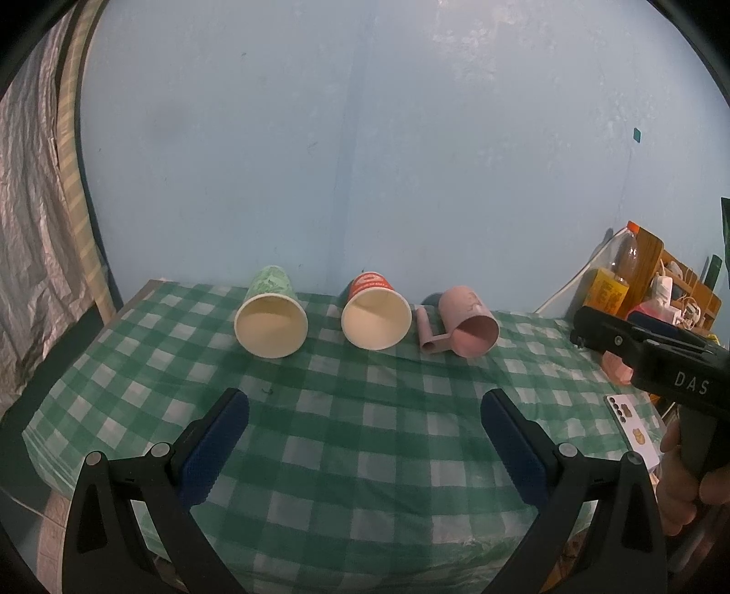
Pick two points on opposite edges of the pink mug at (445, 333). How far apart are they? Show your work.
Real span: about 10.7 cm
Edges: (421, 348), (488, 309)
Span in the image = sqrt((488 - 421)^2 + (348 - 309)^2) = 78 px
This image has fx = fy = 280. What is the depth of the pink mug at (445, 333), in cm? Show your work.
Distance = focal length * real span / span in the image = 280 * 10.7 / 78 = 38.4 cm
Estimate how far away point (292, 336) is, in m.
0.34
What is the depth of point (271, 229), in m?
0.41
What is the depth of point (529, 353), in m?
0.40
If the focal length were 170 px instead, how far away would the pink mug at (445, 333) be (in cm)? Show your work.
Distance = focal length * real span / span in the image = 170 * 10.7 / 78 = 23.3 cm
